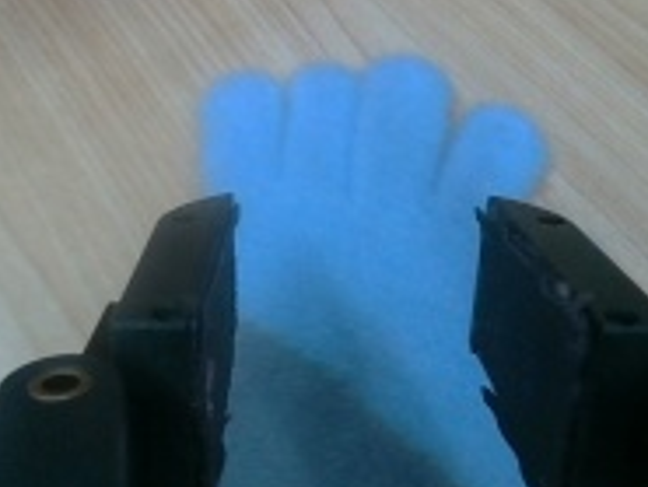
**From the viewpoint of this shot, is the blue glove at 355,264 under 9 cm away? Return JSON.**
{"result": false}

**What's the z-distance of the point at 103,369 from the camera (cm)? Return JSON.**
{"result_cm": 7.2}

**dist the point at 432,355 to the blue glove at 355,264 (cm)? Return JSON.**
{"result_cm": 2.3}

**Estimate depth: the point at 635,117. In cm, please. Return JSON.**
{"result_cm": 17.5}

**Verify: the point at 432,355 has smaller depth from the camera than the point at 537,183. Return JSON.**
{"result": true}

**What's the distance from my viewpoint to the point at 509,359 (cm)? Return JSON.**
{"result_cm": 9.1}

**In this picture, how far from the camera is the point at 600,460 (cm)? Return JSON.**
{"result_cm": 7.6}

